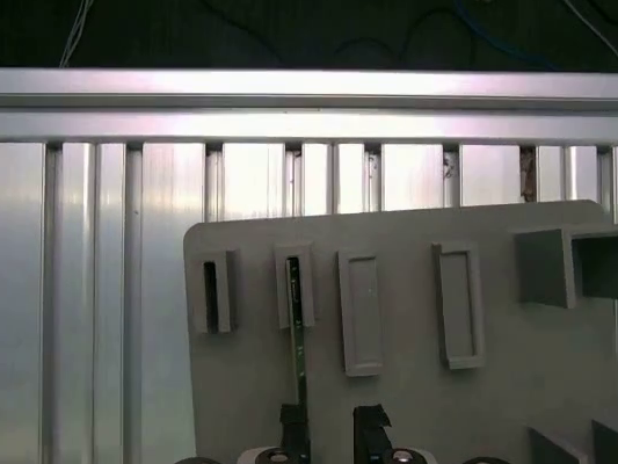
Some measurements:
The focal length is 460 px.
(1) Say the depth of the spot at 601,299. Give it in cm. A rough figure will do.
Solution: Around 22 cm.
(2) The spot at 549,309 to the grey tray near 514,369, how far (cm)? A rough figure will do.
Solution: Around 3 cm.
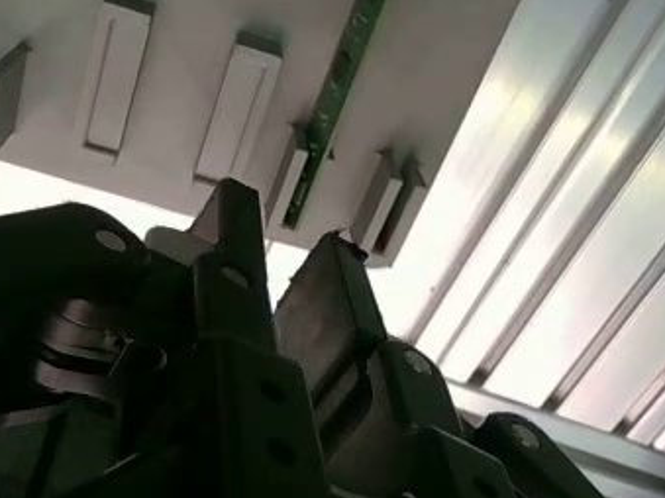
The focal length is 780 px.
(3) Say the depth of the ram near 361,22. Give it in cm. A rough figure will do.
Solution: Around 27 cm.
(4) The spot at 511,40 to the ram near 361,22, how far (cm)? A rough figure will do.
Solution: Around 6 cm.
